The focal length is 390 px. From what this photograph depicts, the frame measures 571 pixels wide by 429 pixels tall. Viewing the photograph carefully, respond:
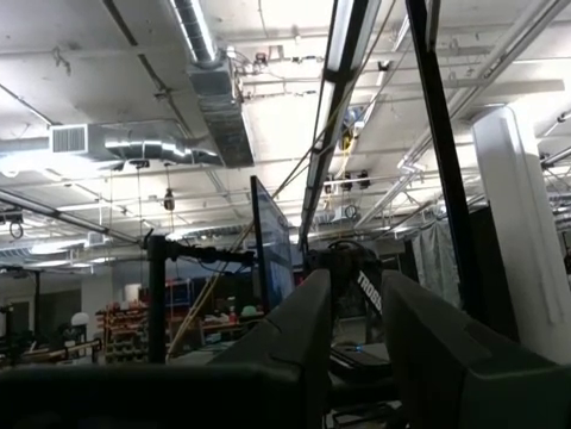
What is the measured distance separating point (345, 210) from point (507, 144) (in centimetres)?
216.3

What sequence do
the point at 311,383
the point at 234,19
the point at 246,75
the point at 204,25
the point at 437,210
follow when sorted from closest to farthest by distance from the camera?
the point at 311,383 → the point at 204,25 → the point at 234,19 → the point at 246,75 → the point at 437,210

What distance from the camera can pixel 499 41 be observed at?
100.08 inches

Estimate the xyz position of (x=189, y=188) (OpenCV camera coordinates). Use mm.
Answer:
(-1169, -314, 4894)

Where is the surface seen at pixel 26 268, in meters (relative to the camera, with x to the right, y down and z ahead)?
(-3.221, 0.680, 5.092)

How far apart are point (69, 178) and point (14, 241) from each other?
5.246 feet

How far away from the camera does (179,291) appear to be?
4.018 m

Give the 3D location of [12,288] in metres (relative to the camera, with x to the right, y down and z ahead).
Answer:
(-3.354, 0.921, 5.035)

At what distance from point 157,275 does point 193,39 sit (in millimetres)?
1580

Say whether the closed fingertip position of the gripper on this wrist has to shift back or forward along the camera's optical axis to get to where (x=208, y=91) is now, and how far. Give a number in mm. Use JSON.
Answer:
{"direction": "forward", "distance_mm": 2520}

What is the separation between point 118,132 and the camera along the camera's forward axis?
3.220 metres

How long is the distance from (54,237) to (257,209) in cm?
499.0

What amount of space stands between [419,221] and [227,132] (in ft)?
9.603

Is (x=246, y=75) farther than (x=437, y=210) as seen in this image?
No

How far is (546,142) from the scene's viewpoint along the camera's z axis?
4.249 metres

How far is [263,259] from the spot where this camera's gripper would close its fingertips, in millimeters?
1019

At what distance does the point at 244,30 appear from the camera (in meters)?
2.537

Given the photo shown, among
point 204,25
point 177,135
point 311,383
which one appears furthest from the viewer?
point 177,135

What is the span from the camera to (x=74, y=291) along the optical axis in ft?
16.724

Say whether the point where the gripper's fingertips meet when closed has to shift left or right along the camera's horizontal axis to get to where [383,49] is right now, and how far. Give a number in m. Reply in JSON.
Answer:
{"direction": "right", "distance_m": 0.716}

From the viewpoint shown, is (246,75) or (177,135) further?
(177,135)

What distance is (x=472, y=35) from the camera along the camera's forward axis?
273.4cm

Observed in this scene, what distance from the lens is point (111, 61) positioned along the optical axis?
279.4 centimetres

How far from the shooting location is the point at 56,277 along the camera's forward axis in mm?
5140

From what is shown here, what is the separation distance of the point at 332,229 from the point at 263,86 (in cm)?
245.6

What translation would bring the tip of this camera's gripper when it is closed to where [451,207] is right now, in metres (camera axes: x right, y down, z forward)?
(0.311, -0.033, 0.633)
